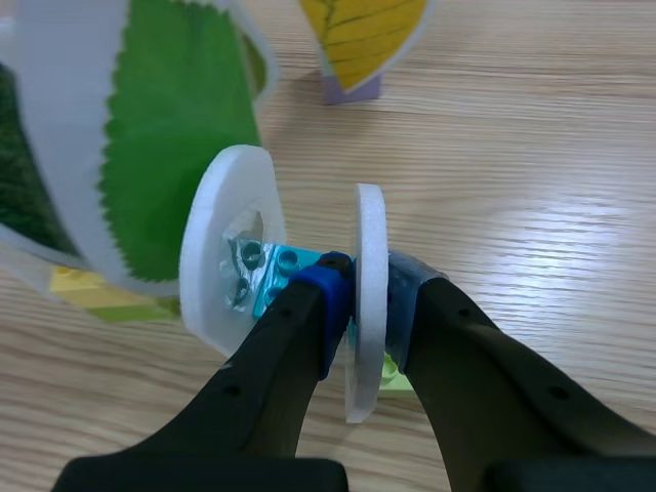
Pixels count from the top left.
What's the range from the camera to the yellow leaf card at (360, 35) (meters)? 0.185 meters
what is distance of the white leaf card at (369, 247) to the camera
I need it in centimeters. 11.9 centimeters
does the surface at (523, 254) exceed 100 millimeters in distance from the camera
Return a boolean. true
